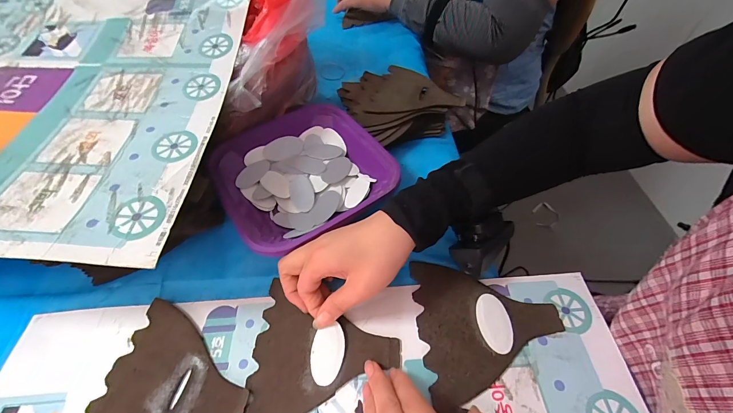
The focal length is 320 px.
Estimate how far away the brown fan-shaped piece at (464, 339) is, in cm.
28.3
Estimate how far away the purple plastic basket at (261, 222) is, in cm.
37.3
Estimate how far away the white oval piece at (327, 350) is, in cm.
27.2
